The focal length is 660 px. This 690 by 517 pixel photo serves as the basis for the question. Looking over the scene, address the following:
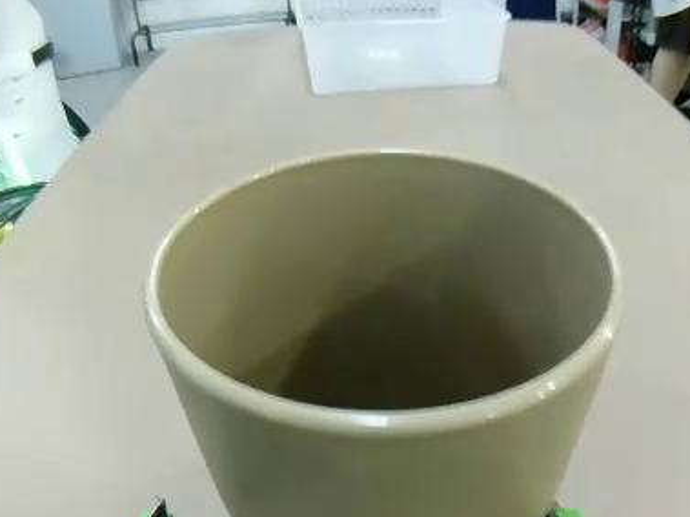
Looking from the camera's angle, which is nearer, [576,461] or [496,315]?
[496,315]

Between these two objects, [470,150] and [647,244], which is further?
[470,150]

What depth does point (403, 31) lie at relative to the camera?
24.34 inches

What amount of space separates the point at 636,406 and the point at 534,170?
24.8 centimetres

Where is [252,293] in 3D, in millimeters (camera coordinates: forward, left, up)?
(138, 20, -7)

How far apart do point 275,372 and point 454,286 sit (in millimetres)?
45

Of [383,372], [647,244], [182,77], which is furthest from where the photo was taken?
[182,77]

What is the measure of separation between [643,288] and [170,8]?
13.043 ft

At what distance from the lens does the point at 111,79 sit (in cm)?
354.4

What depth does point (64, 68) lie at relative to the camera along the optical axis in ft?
12.274

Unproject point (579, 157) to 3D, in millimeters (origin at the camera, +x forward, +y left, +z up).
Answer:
(511, -190, 85)

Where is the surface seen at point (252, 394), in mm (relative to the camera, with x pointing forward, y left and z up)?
(85, 12, -18)

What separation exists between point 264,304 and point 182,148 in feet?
1.485

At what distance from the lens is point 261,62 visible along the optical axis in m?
0.764

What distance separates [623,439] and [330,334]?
0.609ft

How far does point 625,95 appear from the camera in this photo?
25.10 inches

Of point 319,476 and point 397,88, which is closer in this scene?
point 319,476

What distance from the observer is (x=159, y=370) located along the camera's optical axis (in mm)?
326

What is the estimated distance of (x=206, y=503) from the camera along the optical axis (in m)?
0.255

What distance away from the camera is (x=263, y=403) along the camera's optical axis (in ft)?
0.272

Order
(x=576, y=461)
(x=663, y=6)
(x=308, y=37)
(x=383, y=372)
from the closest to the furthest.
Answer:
(x=383, y=372) < (x=576, y=461) < (x=308, y=37) < (x=663, y=6)

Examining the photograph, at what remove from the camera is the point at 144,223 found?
456 millimetres

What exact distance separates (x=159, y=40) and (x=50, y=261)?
3.861 m
